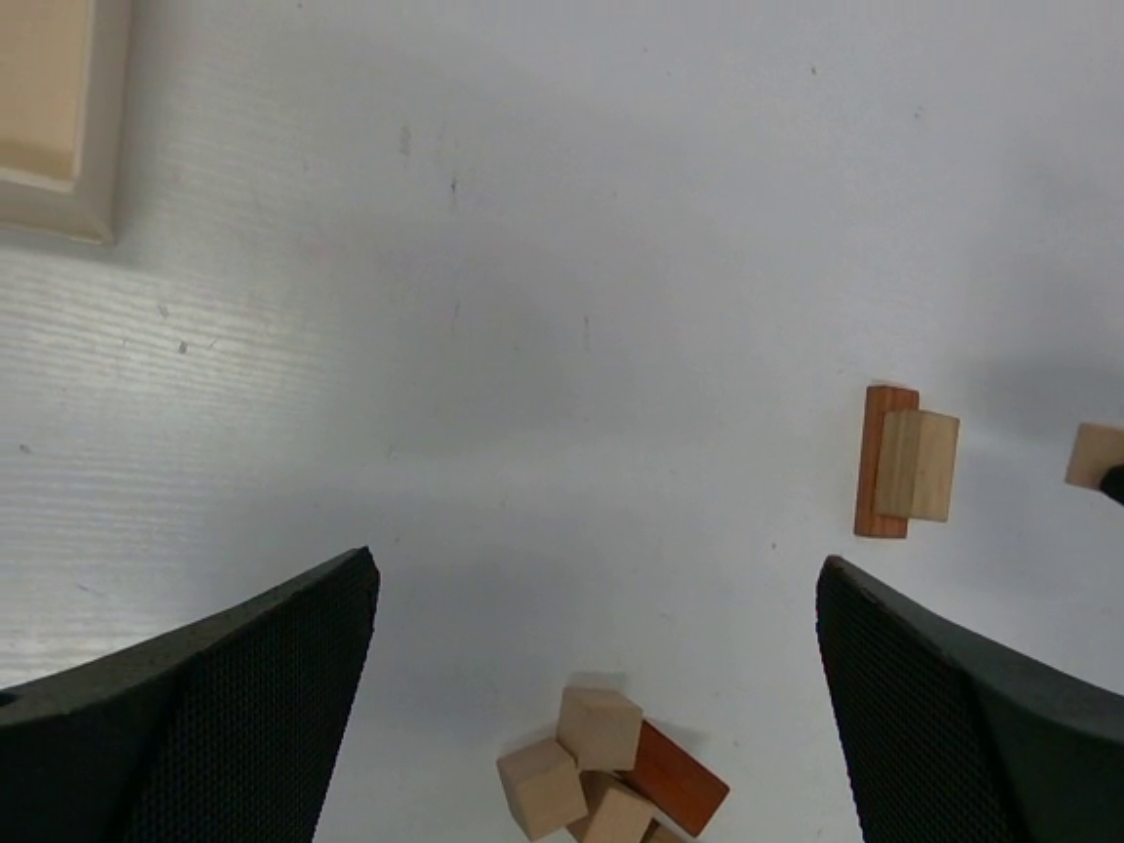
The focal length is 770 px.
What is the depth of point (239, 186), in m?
0.307
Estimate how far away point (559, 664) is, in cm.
37.8
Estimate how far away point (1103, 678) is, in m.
0.572
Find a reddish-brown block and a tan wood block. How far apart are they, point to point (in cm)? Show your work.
Reddish-brown block: at (666, 775), depth ≈ 38.2 cm
Tan wood block: at (617, 820), depth ≈ 36.2 cm
Gap across the image ≈ 2.8 cm
Depth gap = 38.2 - 36.2 = 2.0 cm
Total distance = sqrt(gap across the image^2 + depth gap^2) = sqrt(2.8^2 + 2.0^2) = 3.4 cm
